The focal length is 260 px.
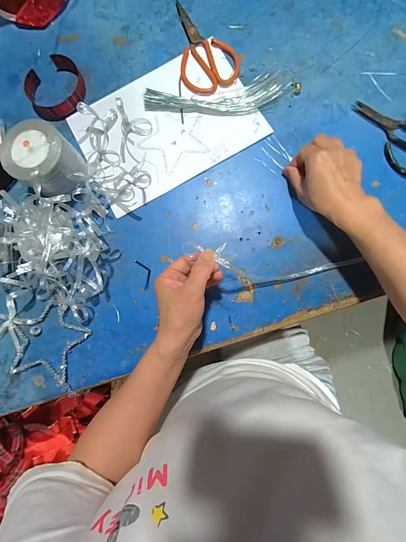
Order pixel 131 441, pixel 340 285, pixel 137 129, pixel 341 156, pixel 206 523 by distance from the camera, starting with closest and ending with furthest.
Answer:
pixel 206 523 < pixel 131 441 < pixel 341 156 < pixel 340 285 < pixel 137 129

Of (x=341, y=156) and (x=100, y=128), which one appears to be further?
(x=100, y=128)

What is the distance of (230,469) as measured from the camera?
0.652 feet

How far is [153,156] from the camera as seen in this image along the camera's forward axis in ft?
1.442

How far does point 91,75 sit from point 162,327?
0.463m

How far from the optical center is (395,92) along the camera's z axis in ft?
1.389

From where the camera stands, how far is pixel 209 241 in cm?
42.3

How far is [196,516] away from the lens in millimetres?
177

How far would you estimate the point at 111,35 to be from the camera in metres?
0.465

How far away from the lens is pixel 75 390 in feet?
1.325

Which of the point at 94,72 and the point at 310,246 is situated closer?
the point at 310,246

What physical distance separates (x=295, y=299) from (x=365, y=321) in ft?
2.639

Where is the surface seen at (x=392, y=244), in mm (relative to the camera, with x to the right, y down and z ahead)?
(227, -31, 311)

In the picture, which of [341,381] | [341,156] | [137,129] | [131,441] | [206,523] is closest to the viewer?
[206,523]

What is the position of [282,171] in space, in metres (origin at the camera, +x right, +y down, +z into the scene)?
(0.128, -0.161, 0.418)

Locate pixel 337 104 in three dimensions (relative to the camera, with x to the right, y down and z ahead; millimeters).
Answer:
(222, -274, 429)

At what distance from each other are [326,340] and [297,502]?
0.972 meters

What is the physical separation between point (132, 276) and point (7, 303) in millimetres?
205

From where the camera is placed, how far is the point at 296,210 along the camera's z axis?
1.368 ft

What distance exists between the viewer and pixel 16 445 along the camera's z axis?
0.624 meters

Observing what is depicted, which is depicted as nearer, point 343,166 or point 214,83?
point 343,166

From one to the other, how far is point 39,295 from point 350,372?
109.5 cm

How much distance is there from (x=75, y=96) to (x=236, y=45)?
0.286 metres
